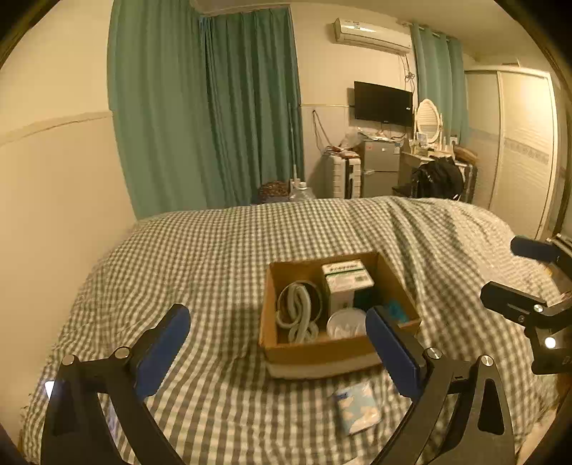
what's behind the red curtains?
the curtains are actually green, and they're drawn so you can't see what's behind them.
Estimate the true distance between the grey-and-white checked bed at (215, 250) and the cardboard box at (324, 352).
~43.8 centimetres
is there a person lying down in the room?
no, nobody's there
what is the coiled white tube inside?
it's inside the open brown box.
Range to the cardboard box at (324, 352)?
~24.0 centimetres
